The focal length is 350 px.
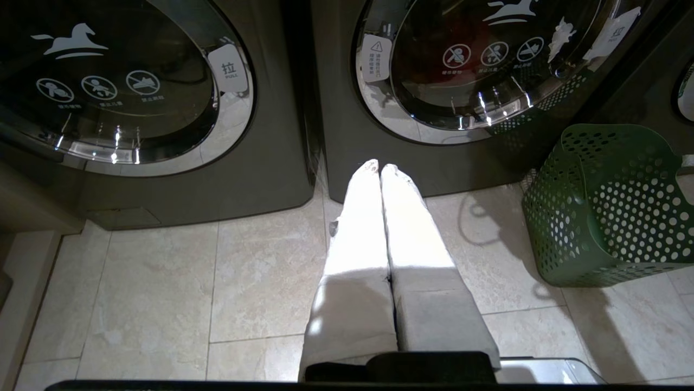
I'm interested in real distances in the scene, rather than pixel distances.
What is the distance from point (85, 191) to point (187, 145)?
0.342 metres

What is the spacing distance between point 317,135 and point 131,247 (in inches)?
26.19

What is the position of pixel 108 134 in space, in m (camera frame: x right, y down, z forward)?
(-0.483, -0.125, 0.747)

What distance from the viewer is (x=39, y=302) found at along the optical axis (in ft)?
3.324

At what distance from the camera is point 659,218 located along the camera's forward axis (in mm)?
865

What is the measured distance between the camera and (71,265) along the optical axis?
1076mm

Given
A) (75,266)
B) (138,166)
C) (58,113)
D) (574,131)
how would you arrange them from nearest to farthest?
(58,113) → (138,166) → (574,131) → (75,266)

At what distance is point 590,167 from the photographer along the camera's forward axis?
1.043m

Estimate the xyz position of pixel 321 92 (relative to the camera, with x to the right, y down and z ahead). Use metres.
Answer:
(-0.041, -0.214, 0.750)

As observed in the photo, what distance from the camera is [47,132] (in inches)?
28.27

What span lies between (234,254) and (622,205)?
1.123 meters

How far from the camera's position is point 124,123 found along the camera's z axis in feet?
2.386

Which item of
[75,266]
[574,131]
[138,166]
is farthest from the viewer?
[75,266]

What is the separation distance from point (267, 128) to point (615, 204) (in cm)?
99.2

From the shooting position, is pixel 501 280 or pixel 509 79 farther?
pixel 501 280

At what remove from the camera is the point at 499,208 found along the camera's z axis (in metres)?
1.131

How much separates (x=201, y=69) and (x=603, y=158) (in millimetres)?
1076

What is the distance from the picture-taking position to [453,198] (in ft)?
3.781

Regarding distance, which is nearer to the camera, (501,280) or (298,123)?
(298,123)

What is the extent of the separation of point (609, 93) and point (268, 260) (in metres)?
0.989

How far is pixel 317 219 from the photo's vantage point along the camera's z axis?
3.710 ft

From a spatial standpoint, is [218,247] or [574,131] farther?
[218,247]

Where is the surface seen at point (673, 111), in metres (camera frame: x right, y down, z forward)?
(0.813, -0.204, 0.862)
